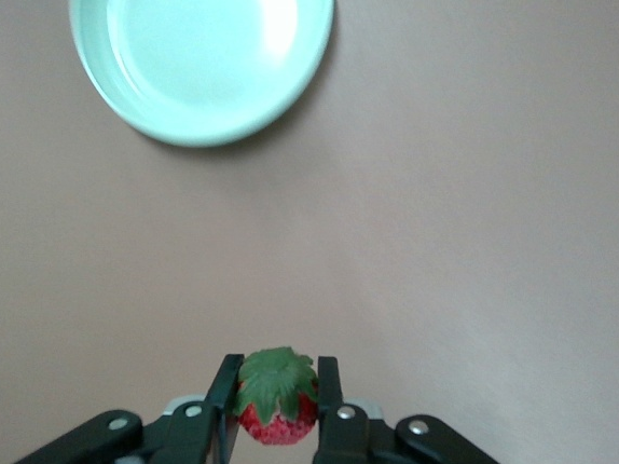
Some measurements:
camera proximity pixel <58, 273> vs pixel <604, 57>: Pixel <604, 57>.
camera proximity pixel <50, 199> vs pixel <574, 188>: Pixel <574, 188>.
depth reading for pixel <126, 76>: 326 millimetres.
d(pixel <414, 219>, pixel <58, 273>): 304 millimetres.
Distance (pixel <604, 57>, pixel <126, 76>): 347 millimetres.
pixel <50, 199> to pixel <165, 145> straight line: 117 millimetres.
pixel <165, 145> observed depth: 336 millimetres.
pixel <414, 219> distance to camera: 312 millimetres.
